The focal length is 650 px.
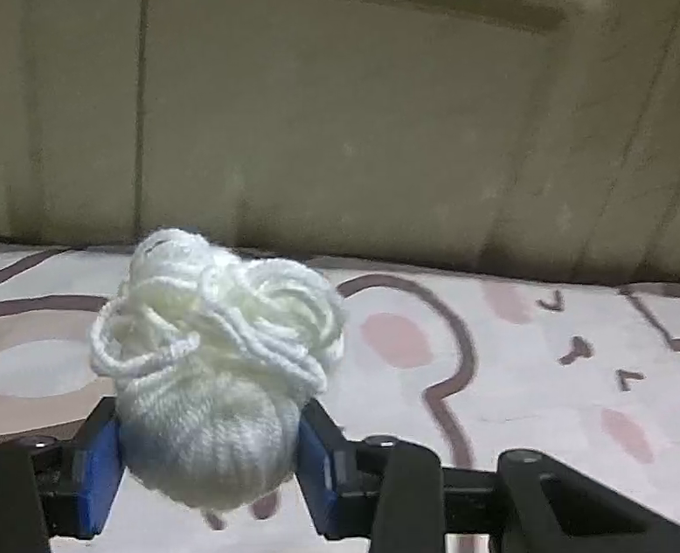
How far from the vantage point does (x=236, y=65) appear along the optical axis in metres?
0.37

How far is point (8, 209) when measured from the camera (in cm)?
40.5

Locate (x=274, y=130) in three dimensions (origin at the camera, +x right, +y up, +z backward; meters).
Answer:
(-0.040, 0.092, -0.403)

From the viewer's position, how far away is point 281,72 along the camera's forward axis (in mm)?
378

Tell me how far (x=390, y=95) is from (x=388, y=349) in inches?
6.23

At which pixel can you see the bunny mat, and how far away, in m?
[516,365], 0.426 m

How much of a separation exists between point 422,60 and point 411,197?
4.02 inches

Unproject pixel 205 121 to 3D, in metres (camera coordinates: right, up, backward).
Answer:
(-0.082, 0.096, -0.392)

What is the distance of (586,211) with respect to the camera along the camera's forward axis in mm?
485

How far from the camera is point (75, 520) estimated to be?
0.300ft

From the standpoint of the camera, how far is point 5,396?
0.32 metres

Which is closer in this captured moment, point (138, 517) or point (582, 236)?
point (138, 517)

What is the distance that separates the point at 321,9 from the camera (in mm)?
354

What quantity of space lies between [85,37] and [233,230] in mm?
169

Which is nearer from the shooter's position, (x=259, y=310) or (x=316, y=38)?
(x=259, y=310)

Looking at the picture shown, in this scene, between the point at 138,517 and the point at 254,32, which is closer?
the point at 138,517

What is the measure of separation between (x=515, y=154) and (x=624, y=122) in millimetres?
90

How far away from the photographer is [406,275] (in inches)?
18.24
